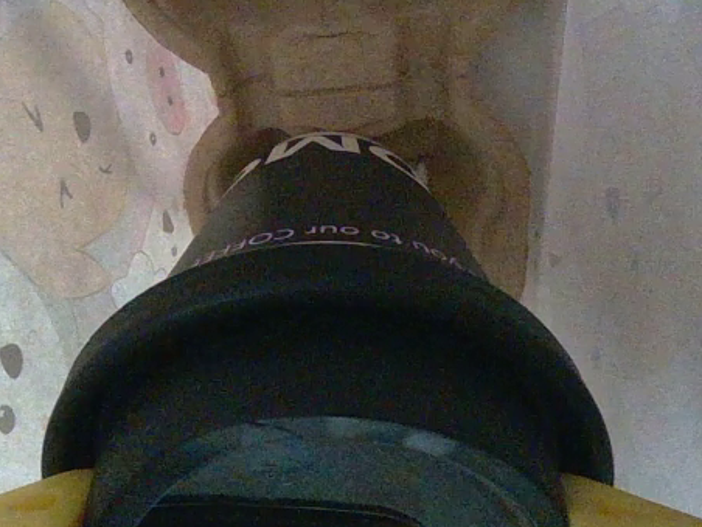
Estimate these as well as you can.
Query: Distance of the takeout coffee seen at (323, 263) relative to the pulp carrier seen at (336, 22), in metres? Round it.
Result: 0.10 metres
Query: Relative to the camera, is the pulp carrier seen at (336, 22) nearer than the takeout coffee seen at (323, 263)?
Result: No
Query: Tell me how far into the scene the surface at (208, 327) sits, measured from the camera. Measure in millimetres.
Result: 75 millimetres
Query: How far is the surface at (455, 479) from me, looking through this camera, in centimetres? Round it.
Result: 7 centimetres
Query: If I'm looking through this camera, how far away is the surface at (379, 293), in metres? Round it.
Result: 0.07 metres
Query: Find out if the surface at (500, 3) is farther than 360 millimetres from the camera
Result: No
